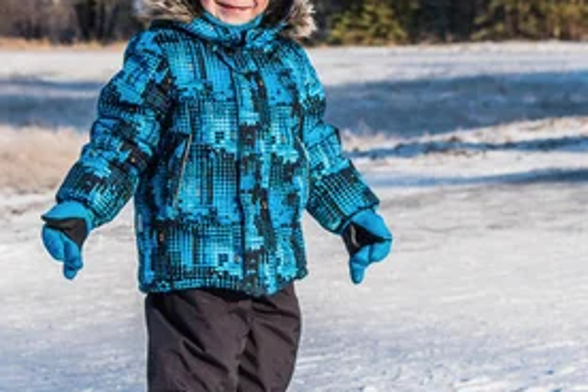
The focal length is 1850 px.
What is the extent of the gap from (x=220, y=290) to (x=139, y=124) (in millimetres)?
404

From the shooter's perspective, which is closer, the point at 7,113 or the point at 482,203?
the point at 482,203

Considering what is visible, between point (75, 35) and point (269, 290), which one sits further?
point (75, 35)

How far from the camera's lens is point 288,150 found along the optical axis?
13.6 ft

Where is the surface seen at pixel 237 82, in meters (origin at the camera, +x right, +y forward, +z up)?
(-0.12, 4.09, 0.25)

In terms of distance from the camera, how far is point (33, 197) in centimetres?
1240

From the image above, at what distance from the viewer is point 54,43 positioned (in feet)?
162

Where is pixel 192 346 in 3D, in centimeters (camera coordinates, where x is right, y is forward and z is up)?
(-22, 407, -33)

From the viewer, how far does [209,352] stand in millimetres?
4050

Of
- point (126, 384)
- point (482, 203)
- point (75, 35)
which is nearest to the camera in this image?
point (126, 384)

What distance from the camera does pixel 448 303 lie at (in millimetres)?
7651

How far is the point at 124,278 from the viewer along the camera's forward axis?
8602 millimetres

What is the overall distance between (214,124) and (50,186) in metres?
10.2

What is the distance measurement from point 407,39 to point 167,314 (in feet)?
133

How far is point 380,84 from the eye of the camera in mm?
25281

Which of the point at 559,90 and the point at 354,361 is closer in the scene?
the point at 354,361

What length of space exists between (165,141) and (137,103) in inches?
4.4

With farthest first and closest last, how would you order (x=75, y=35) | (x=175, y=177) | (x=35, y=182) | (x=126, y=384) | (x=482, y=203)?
(x=75, y=35) → (x=35, y=182) → (x=482, y=203) → (x=126, y=384) → (x=175, y=177)

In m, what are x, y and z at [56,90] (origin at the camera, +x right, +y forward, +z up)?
(-3.28, 25.55, 1.46)

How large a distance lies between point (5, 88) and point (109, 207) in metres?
22.0

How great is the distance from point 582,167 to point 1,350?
24.1 ft

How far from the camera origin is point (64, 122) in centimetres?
2073

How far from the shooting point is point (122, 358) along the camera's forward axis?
21.7 feet
